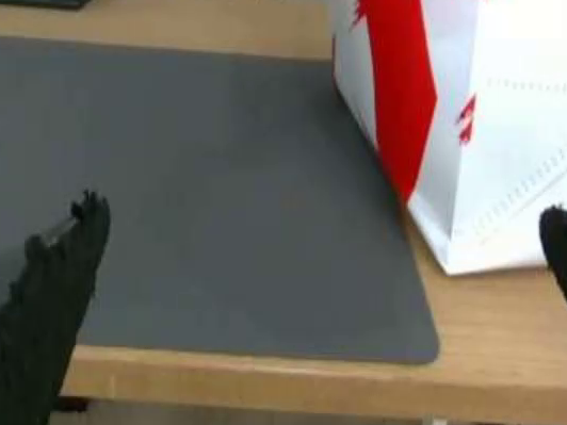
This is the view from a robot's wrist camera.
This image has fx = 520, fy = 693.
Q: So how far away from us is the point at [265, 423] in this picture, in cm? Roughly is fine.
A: I'd say 138 cm.
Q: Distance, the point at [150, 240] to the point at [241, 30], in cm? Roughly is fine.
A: The distance is about 40 cm.
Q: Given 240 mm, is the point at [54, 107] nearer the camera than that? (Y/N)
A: N
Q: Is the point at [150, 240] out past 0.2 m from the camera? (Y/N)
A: Y
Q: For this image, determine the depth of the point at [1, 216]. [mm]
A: I'd estimate 355 mm.
